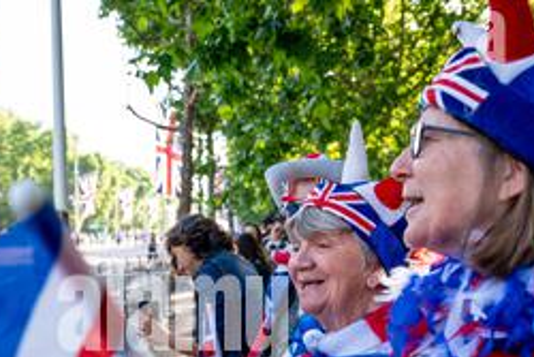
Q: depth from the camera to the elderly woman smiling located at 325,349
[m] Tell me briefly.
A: Around 2.34 m.
